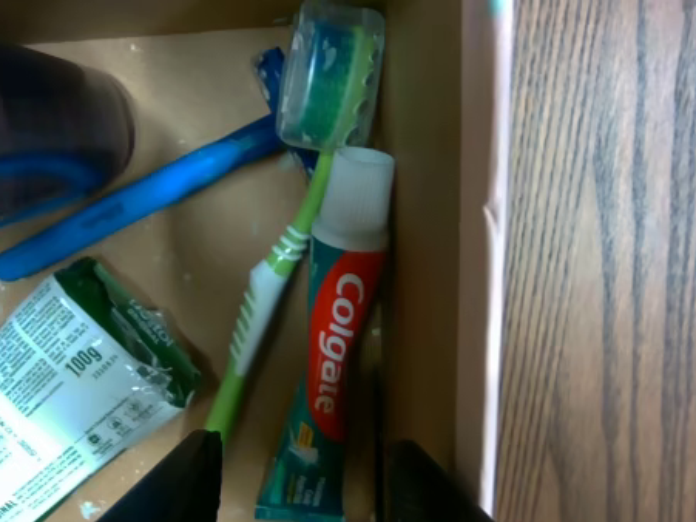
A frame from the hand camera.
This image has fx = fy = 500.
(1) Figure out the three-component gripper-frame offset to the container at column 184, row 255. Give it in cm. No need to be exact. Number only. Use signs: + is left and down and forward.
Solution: [4, 0, 8]
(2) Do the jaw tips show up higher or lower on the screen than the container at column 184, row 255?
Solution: lower
